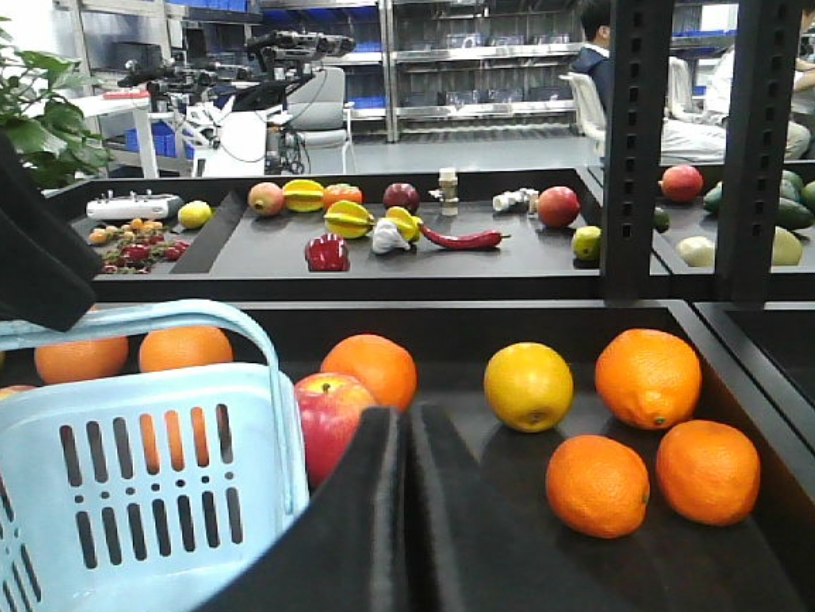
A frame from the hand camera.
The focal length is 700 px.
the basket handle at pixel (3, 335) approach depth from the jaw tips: 18.9 centimeters.
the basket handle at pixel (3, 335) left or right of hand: Left.
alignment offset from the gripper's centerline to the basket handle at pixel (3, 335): Left 17.4 centimeters, then down 6.5 centimeters.
